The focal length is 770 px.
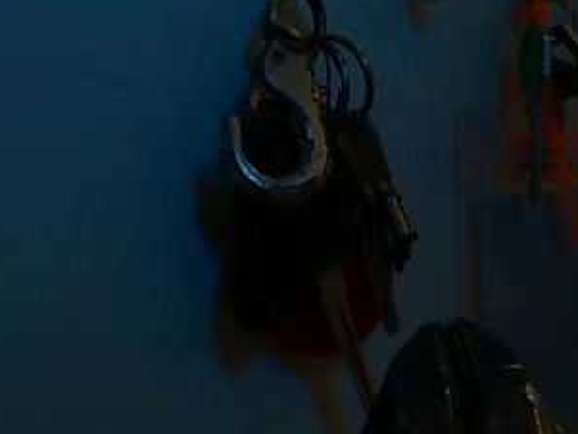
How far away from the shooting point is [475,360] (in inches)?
3.48

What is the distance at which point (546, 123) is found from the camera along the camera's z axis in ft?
0.675

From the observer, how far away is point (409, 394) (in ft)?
0.279

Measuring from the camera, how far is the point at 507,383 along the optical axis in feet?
0.274

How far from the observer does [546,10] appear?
0.198m
